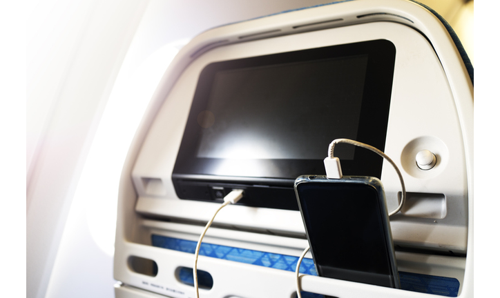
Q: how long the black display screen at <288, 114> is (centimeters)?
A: 25.5 centimeters
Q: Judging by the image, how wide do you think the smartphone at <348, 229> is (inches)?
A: 3.0 inches
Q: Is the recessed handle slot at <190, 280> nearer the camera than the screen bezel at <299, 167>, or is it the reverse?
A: The screen bezel
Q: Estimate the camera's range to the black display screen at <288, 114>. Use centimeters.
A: 42.7 centimeters
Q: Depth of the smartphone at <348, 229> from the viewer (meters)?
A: 0.326 meters
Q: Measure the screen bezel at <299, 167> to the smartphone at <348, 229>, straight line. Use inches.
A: 3.6 inches
